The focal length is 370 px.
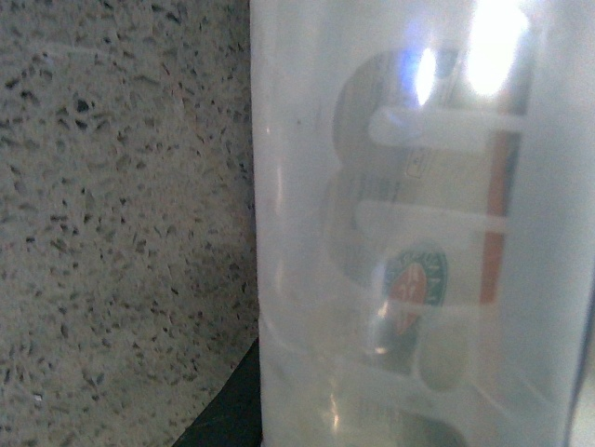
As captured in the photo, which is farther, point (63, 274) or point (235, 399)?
point (63, 274)

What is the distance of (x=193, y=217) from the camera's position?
101mm

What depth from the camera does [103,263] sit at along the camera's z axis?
0.304 feet

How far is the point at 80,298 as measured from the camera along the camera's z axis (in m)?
0.092

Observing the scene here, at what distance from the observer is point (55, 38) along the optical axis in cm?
7.6

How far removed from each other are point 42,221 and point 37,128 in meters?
0.020

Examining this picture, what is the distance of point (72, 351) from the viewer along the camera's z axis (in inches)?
3.74

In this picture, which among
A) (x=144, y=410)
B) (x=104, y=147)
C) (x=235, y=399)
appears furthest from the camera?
(x=144, y=410)

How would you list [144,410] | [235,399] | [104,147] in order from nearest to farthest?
1. [235,399]
2. [104,147]
3. [144,410]

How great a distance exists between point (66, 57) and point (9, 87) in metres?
0.013

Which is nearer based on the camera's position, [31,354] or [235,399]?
[235,399]

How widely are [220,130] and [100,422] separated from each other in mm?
88

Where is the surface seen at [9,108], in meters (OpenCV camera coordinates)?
(-0.059, -0.024, 0.075)

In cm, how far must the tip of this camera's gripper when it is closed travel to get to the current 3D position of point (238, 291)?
2.9

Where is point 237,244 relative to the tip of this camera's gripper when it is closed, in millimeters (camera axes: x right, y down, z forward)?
(-25, -18, 8)

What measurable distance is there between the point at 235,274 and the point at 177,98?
2.01 inches

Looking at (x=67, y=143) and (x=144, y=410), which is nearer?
(x=67, y=143)

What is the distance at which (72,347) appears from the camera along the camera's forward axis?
0.311 ft

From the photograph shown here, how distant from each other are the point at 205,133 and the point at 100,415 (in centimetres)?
8.3

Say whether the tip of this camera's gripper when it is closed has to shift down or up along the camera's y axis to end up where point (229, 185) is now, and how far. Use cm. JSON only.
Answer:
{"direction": "up", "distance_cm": 3.4}

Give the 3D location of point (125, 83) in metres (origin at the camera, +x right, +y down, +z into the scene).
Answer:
(-0.040, -0.033, 0.085)

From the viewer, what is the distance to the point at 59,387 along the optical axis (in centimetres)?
9.5

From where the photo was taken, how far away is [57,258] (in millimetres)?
87

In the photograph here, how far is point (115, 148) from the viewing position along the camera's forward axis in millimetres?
87

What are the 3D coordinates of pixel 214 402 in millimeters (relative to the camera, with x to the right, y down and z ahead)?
(-14, 30, 63)

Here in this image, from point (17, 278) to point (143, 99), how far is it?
0.165 ft
